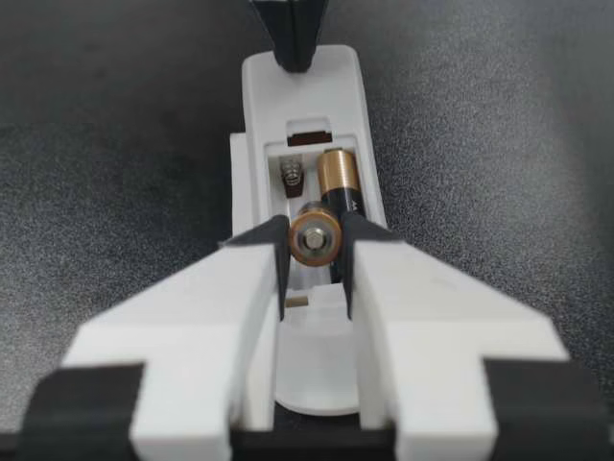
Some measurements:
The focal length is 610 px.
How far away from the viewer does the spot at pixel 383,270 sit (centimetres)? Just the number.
8.7

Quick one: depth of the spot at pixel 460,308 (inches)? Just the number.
2.8

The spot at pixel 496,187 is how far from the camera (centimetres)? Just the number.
23.1

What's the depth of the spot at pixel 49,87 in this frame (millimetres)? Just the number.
262

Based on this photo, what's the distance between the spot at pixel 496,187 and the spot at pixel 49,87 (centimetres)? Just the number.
19.0

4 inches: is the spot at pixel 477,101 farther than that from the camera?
Yes.

